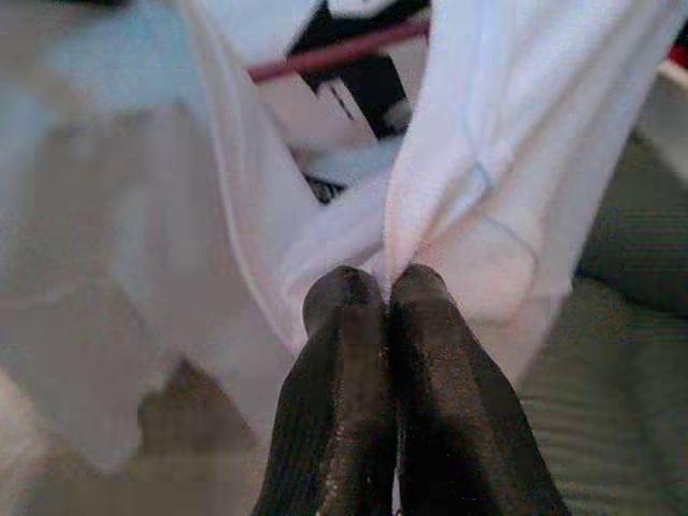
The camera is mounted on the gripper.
Tell me whether the spot at (378, 368) is closer to the camera than the shirt near (457, 140).
Answer:
yes
Give the depth of the spot at (383, 260) relative to the camera. (Unit: inches)
Answer:
3.6
Let me know the depth of the spot at (519, 81). (Unit: inches)
Answer:
4.5
which is nearer, the spot at (363, 332) or the spot at (448, 196)
Answer:
spot at (363, 332)
Is the spot at (370, 316) at less than 1 inch from the camera?
Answer:
no
Please tell me the depth of the spot at (406, 238) as seen from the camera. (Unit: inches)
Answer:
3.6
